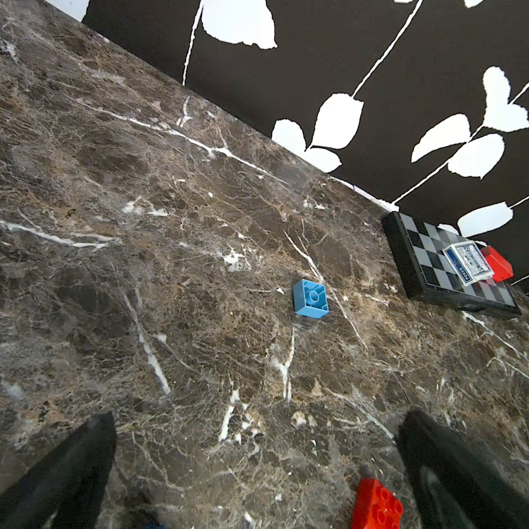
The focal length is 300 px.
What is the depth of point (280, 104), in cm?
47.6
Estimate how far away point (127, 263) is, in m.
0.269
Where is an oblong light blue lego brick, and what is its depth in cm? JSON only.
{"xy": [309, 292], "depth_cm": 33.0}
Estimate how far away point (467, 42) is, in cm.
38.6
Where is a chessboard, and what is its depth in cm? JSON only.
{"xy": [417, 241], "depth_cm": 49.2}
